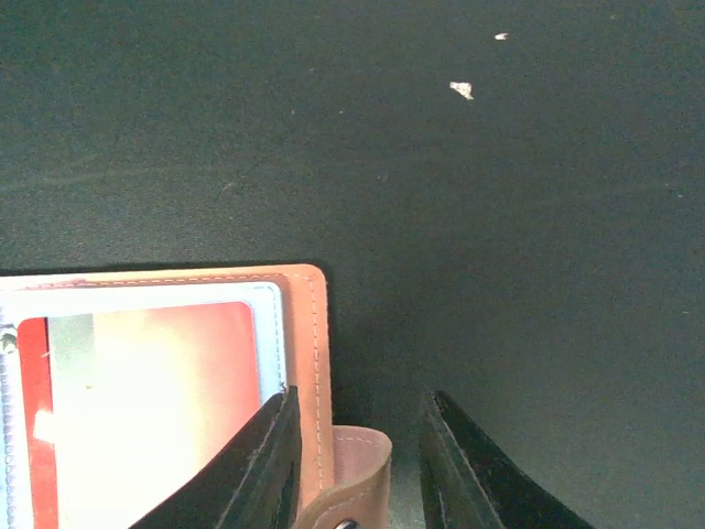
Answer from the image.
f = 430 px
### Find the distance between point column 630, row 465 and the spot seen at column 155, row 409.
126 mm

### Where along the depth axis is the spot seen at column 155, row 409, counting from the camera?
101 mm

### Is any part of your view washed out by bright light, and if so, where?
Yes, at the lower left

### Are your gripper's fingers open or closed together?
They are open, with a gap between the two dark fingers.

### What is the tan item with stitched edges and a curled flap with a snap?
A wallet or card holder

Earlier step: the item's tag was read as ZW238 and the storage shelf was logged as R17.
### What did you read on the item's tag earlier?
The item's tag was read as ZW238.

### Please report the distance between the lens and point column 540, row 160.
116 mm

